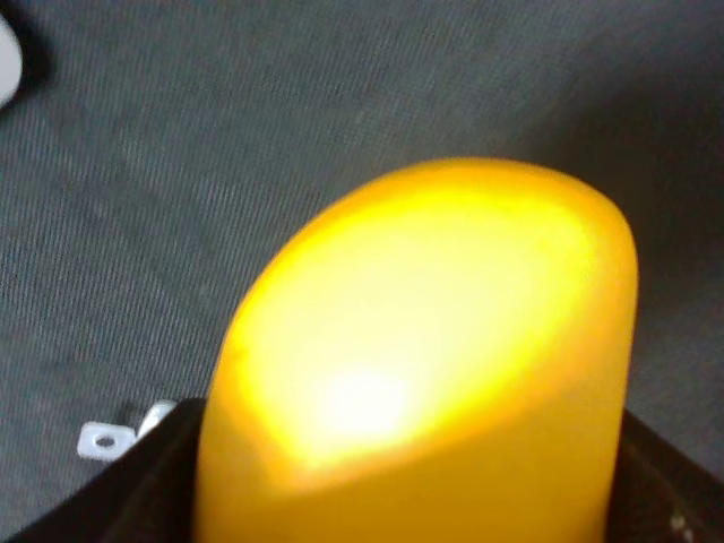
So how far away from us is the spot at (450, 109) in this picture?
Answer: Depth: 0.231 metres.
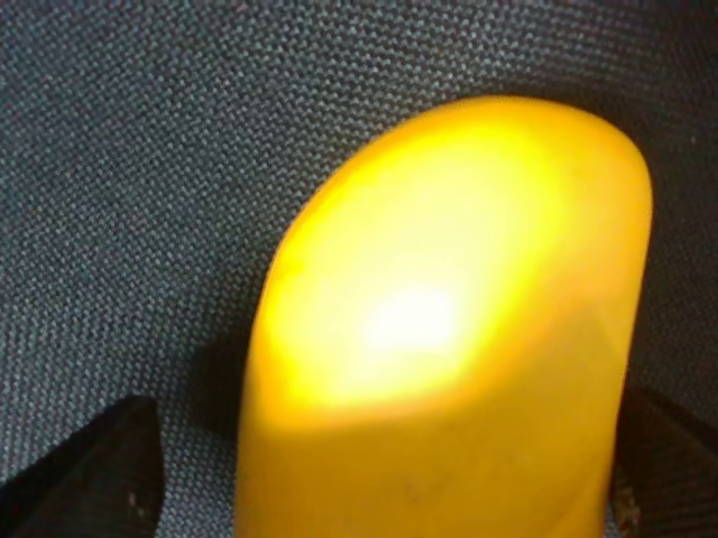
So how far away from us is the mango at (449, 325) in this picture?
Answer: Depth: 0.092 metres.
